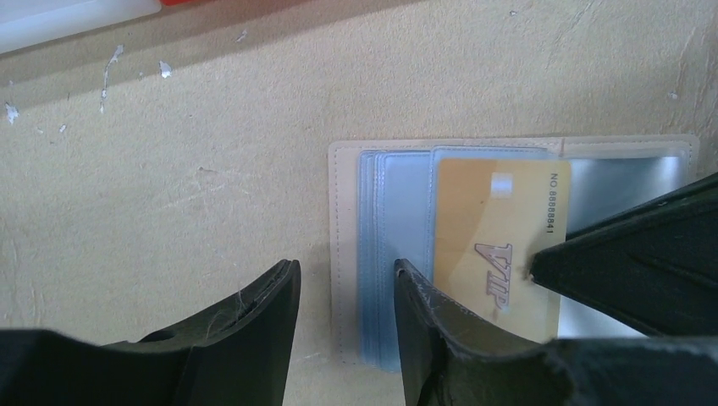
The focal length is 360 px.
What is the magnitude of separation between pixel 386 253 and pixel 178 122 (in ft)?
0.356

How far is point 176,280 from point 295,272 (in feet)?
0.228

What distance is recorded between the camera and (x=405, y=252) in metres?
0.156

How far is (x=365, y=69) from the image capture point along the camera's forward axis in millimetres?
158

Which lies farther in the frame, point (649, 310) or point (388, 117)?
point (388, 117)

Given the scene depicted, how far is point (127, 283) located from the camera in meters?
0.167

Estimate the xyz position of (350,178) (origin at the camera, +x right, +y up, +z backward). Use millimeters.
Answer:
(-6, 12, -162)

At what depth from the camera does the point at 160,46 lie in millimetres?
157

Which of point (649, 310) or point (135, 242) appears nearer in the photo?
point (649, 310)

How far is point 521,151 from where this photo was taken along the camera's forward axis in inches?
6.17

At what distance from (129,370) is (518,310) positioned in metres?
0.148

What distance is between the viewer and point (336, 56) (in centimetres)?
15.7

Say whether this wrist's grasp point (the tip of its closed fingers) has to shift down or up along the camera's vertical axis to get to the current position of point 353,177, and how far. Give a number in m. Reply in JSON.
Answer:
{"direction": "up", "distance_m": 0.038}

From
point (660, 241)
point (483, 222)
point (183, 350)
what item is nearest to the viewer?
point (183, 350)

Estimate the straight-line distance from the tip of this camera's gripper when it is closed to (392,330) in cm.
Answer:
4.1

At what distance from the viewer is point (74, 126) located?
160 mm

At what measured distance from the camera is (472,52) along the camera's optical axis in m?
0.157

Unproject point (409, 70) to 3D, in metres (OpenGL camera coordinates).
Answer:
(0.019, 0.059, -0.158)

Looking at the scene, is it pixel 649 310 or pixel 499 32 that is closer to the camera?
pixel 649 310

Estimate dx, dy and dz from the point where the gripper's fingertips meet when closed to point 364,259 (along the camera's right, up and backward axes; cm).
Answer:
(0.8, 0.1, -1.4)

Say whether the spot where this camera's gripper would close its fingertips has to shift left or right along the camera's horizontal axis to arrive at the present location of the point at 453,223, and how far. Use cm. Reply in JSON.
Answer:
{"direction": "right", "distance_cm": 4.5}

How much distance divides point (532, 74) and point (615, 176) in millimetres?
57

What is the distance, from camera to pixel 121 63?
0.157 meters

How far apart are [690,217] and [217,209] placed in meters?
0.175

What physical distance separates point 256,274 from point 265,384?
7.8 centimetres

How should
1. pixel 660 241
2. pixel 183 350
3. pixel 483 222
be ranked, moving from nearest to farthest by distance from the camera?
1. pixel 183 350
2. pixel 660 241
3. pixel 483 222

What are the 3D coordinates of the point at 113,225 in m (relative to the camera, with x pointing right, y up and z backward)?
(-0.114, -0.009, -0.164)
